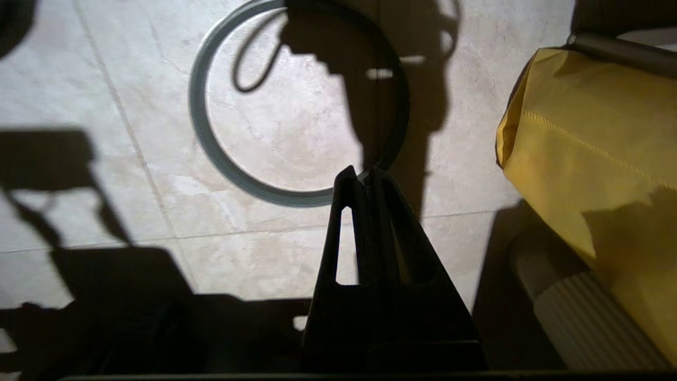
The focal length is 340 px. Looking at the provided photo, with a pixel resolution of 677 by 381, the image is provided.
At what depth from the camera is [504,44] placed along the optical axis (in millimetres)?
380

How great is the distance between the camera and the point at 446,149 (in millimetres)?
448

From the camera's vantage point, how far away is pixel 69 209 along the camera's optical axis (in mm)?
472

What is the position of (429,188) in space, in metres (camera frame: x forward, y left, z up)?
(0.479, -0.126, 0.003)

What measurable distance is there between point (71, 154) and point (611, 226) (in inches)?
24.28

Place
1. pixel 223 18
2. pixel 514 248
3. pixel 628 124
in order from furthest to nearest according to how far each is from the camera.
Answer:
1. pixel 514 248
2. pixel 223 18
3. pixel 628 124

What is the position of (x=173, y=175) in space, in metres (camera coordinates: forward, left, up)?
(0.451, 0.219, 0.019)

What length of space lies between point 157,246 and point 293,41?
362mm

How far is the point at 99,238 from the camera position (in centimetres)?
50.0

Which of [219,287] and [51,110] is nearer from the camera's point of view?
[51,110]

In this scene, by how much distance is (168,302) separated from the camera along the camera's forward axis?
55.1 cm

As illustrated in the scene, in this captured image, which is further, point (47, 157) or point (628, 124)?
point (47, 157)

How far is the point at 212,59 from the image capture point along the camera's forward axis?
0.376 m

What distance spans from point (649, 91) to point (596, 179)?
0.086 meters

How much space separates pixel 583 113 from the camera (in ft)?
1.028

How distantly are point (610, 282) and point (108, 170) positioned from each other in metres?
0.622

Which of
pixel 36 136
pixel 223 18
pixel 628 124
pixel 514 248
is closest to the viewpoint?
pixel 628 124

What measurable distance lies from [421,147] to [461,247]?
0.639ft

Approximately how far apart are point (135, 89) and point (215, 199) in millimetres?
165

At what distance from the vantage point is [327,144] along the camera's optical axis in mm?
437

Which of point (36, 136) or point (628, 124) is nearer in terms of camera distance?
point (628, 124)

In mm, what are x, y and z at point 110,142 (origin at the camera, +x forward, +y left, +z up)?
(422, 284, 59)

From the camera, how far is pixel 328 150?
1.446 ft
